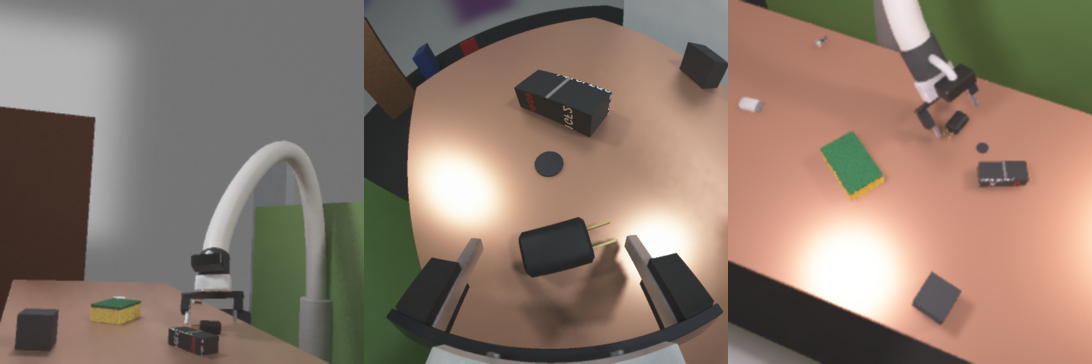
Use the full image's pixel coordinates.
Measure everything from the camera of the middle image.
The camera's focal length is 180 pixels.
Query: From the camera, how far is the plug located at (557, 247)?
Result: Approx. 9.3 centimetres
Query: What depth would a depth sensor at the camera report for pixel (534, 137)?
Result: Approx. 16.0 centimetres
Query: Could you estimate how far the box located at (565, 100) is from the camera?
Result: Approx. 13.5 centimetres
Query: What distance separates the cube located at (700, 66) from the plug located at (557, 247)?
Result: Approx. 30.8 centimetres
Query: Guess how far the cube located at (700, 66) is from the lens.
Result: Approx. 14.4 centimetres
